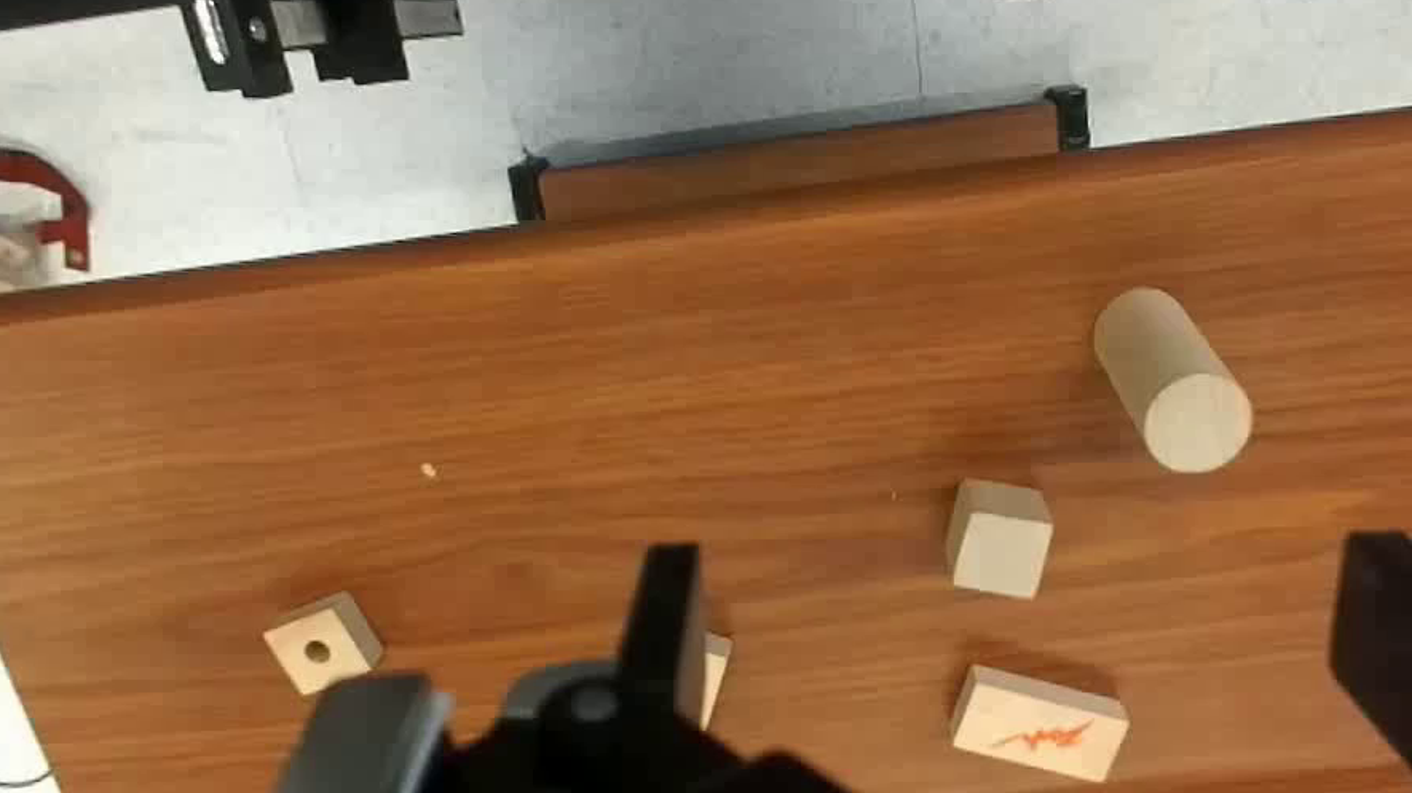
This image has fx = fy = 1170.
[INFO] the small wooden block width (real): 3.5 centimetres
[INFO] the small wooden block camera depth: 40.1 centimetres
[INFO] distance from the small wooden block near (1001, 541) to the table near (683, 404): 12.0 centimetres
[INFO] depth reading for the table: 40.8 centimetres
